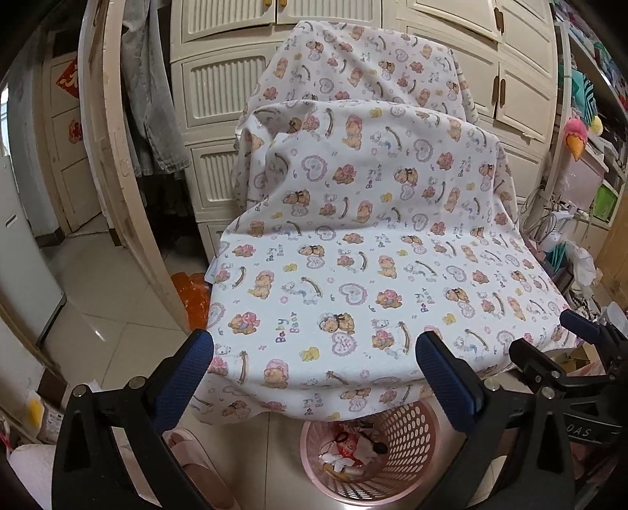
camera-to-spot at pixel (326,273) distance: 31.1 cm
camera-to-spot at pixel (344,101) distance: 30.2 cm
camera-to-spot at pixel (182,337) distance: 68.9 cm
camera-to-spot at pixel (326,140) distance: 28.3 cm
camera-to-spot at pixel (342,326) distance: 24.5 cm
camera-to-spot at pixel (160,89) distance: 37.4 cm
